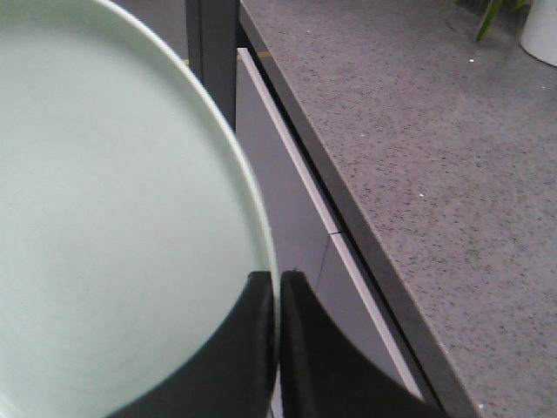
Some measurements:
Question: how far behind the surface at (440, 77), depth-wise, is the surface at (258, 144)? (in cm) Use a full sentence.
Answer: Behind the surface at (440, 77), at a greater camera distance, sits the surface at (258, 144), by 12.8 cm.

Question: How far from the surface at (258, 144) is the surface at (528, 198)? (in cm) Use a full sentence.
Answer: distance from the surface at (528, 198) to the surface at (258, 144) is roughly 41.9 cm

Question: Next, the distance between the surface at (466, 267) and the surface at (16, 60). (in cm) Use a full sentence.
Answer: The segment joining the surface at (466, 267) and the surface at (16, 60) has a length of 33.7 cm.

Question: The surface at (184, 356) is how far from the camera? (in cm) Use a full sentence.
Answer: Along the camera's viewing axis, the surface at (184, 356) is 14.3 cm out.

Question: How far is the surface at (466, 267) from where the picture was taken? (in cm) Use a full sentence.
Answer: The camera sees the surface at (466, 267) at a depth of 35.4 cm.

